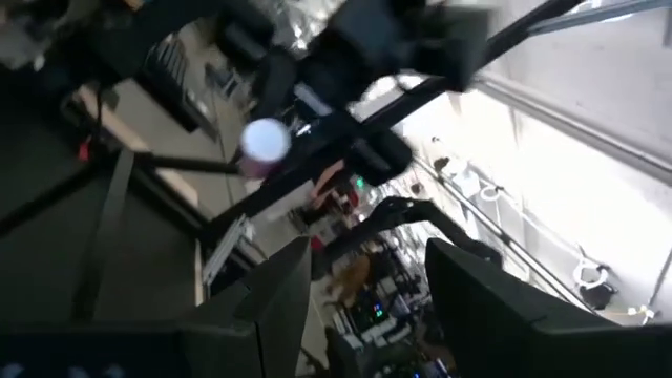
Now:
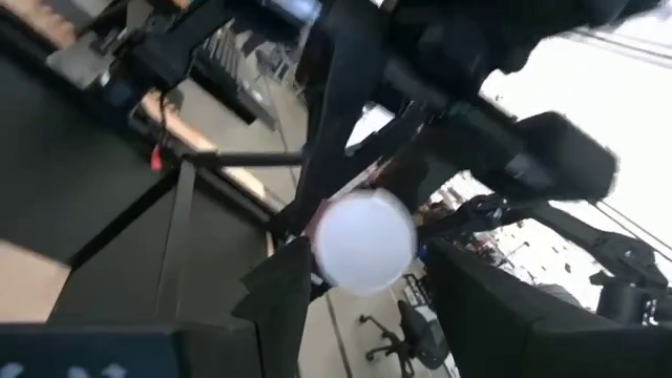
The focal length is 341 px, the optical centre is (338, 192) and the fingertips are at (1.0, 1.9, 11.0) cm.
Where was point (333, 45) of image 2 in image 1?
[270, 72]
